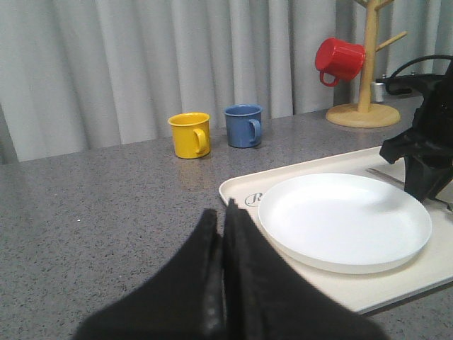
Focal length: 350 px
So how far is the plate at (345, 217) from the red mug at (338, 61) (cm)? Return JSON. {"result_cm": 37.0}
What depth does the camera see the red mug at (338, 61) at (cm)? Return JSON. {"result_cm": 67.3}
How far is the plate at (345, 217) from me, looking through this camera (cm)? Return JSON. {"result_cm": 41.5}
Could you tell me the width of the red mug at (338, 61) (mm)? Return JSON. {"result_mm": 97}
